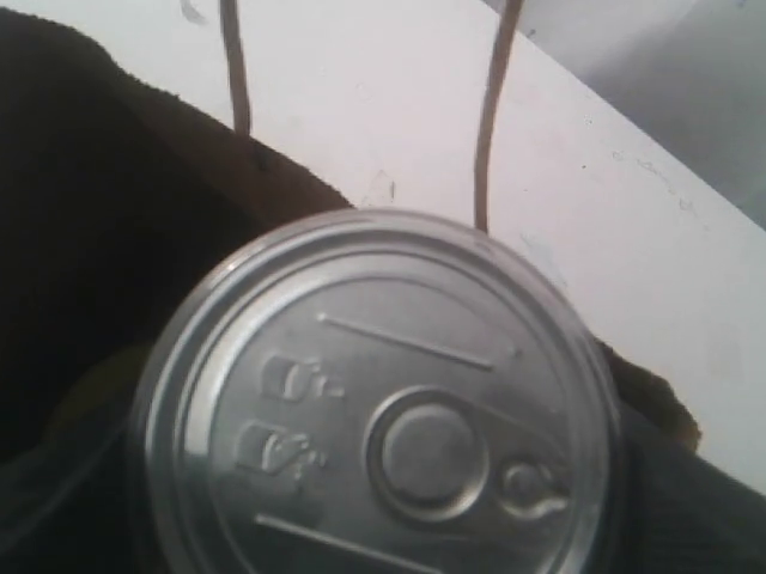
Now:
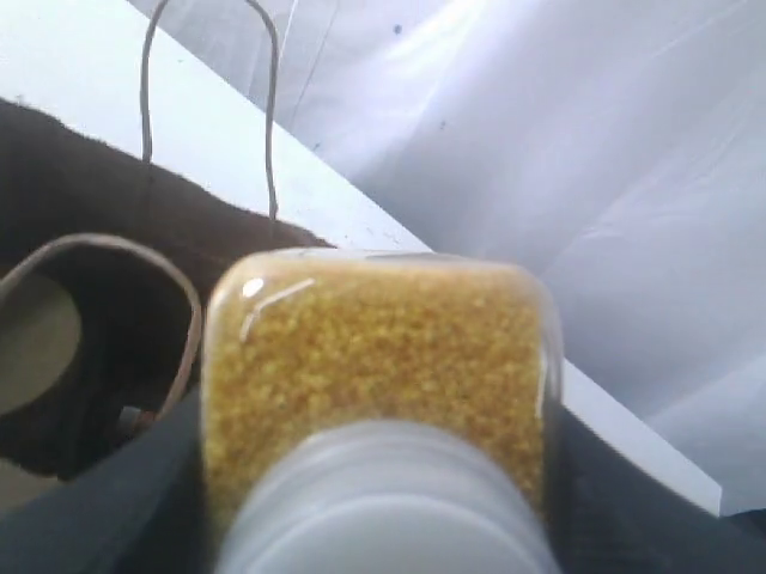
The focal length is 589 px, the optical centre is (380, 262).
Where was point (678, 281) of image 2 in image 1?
out of view
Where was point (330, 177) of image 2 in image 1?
[562, 80]
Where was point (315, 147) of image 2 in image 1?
[531, 34]
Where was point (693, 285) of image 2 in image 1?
out of view
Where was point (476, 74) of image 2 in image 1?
out of view
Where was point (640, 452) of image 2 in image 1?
out of view
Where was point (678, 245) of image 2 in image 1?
out of view
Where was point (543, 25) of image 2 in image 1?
out of view
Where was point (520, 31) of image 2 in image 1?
out of view
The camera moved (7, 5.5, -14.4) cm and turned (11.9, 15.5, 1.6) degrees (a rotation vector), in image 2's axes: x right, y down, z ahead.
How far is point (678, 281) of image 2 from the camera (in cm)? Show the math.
Same point in image 1: out of view, so can't triangulate
Depth by eye ≈ 66.6 cm
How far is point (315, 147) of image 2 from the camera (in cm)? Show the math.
Same point in image 1: (531, 34)
Lens distortion: small
Corrected for the turn = (531, 34) rotated by (-11.9, -15.5, -1.6) degrees = (360, 169)
Shift in x = 360 - 315 = 45 px
Pixels from centre = 360 - 380 = -20 px
Depth = (focal length × move right - pixels from centre × move ahead) / shift = (589 × 7 - (-20) × (-14.4)) / 45 = (4123 - 288) / 45 = 3835 / 45 = 85.2 cm
